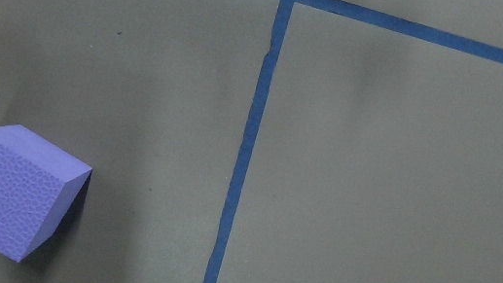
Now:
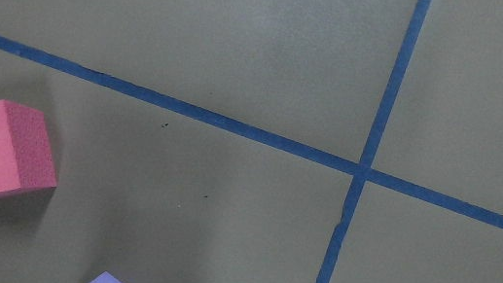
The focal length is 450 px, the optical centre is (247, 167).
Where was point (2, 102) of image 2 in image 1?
out of view
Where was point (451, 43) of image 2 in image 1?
out of view
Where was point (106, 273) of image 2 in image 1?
[19, 126]
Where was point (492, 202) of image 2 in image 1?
[431, 17]
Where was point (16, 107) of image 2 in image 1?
out of view
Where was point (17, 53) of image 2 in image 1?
out of view
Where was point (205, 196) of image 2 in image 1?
[119, 33]
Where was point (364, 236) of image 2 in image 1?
[296, 65]
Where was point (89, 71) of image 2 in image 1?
out of view
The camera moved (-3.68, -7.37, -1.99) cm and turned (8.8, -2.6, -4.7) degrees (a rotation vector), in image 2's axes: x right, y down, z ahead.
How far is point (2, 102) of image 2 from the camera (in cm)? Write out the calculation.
Match in image 1: out of view, so can't triangulate
Depth by eye ≈ 29.3 cm
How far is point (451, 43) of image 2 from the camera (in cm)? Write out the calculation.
Match in image 1: out of view, so can't triangulate
Depth by eye ≈ 35.1 cm
